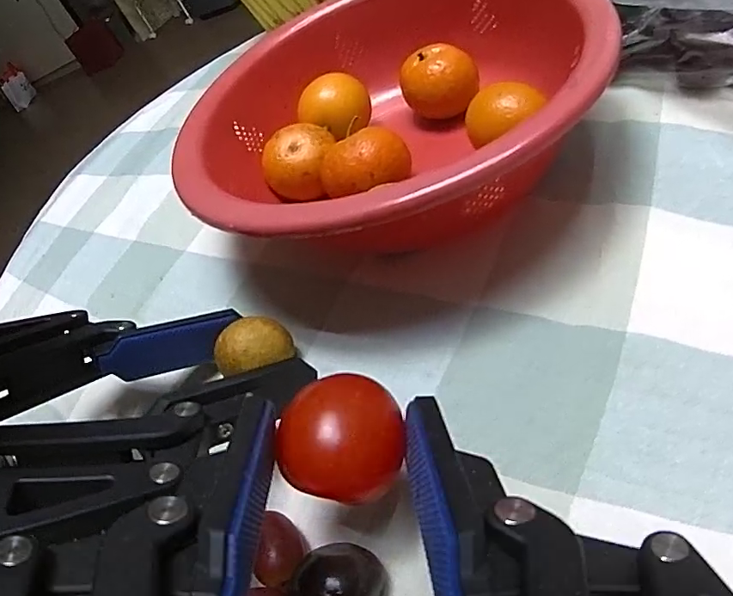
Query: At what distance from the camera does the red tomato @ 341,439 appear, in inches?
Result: Close to 4.3 inches.
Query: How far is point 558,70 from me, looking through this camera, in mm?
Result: It's about 208 millimeters away.
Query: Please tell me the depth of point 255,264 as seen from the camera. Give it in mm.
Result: 239 millimeters from the camera.
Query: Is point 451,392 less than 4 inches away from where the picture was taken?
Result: No.
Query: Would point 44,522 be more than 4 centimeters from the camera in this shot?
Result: Yes.
